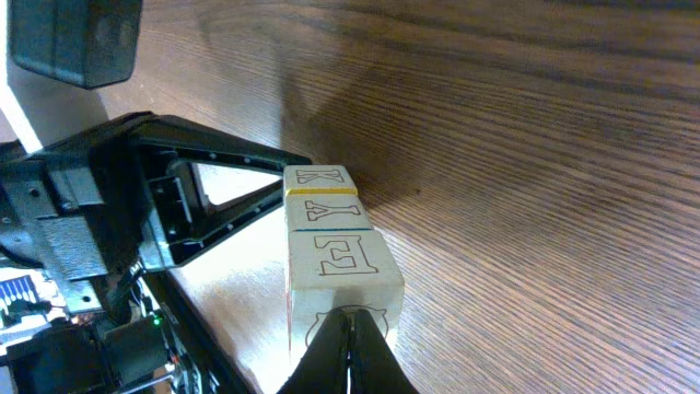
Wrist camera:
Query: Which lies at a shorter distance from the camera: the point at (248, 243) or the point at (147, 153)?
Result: The point at (147, 153).
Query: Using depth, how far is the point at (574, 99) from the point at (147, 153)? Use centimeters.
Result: 16 cm.
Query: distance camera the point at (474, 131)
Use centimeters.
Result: 13 cm.
